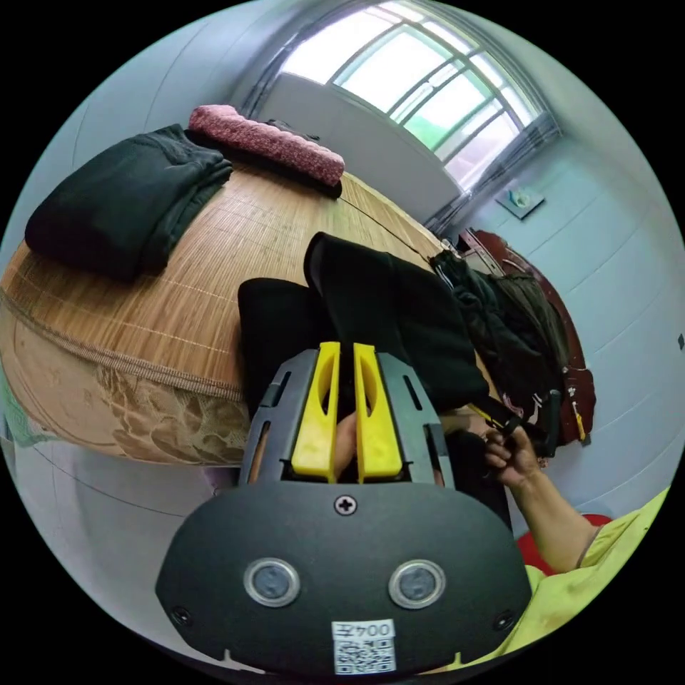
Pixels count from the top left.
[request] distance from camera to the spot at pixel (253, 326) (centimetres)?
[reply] 18.4 cm
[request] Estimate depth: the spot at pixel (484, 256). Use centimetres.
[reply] 177.8 cm
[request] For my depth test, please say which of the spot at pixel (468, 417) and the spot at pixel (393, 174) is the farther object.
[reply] the spot at pixel (393, 174)
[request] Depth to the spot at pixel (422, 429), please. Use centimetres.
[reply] 7.3 cm
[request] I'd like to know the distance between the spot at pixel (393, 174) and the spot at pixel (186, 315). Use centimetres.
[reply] 273.6 cm
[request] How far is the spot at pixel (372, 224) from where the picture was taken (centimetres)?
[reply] 72.1 cm
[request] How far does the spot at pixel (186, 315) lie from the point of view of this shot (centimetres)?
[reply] 18.6 cm
